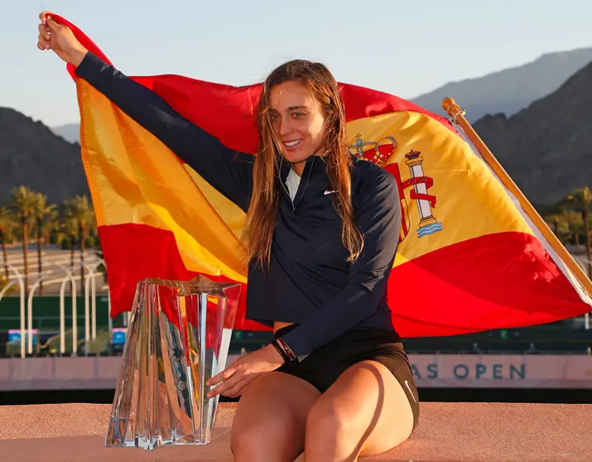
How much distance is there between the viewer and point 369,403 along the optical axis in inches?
94.8

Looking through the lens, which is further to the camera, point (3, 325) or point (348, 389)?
point (3, 325)

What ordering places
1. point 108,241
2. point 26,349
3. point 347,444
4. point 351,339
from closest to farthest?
point 347,444, point 351,339, point 108,241, point 26,349

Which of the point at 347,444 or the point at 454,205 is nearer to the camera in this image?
the point at 347,444

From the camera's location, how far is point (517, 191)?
4.10 metres

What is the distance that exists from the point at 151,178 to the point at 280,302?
139 centimetres

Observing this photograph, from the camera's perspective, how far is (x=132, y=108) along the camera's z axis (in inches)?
140

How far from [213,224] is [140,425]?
1.33m

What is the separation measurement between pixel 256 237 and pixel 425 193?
152 cm

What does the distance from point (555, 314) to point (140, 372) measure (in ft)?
6.77

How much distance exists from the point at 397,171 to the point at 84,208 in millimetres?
67649

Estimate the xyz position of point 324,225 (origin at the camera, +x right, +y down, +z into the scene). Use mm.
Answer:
(96, -18, 2818)

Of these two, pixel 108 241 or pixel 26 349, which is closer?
pixel 108 241

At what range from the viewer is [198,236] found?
13.1 feet

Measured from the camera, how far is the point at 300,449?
2480 mm

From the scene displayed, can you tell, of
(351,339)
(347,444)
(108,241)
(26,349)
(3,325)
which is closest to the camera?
(347,444)

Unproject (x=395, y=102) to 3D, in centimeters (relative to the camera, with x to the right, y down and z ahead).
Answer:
(52, -68, 434)

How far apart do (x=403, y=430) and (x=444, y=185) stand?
69.8 inches

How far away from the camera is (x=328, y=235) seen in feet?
9.14

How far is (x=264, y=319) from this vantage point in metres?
2.91

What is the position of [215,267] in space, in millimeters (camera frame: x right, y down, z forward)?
(-384, 176, 3953)

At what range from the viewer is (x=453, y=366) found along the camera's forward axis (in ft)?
61.7

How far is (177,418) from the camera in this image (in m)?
2.92
